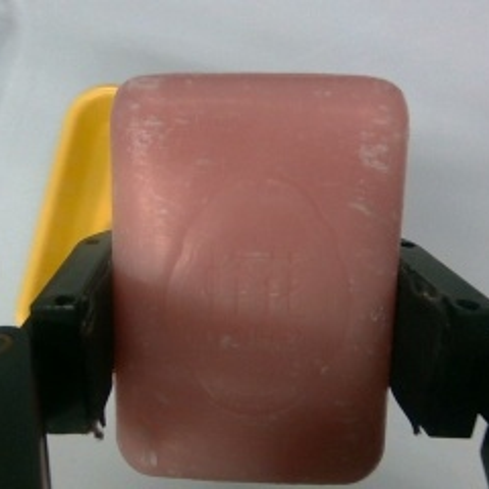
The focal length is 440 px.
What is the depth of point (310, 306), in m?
0.068
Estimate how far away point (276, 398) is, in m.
0.071
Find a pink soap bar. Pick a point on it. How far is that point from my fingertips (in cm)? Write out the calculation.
Where the fingertips would meet: at (234, 269), depth: about 11.2 cm
Pink soap bar: at (257, 157), depth: about 6.6 cm
Forward = object depth - fingertip depth = 6.6 - 11.2 = -4.6 cm
Right of the fingertips: about 0.0 cm
Down from the fingertips: about -1.9 cm
Distance = sqrt(forward^2 + right^2 + down^2) = sqrt((-4.6)^2 + 0.0^2 + (-1.9)^2) = 5.0 cm
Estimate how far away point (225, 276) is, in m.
0.068
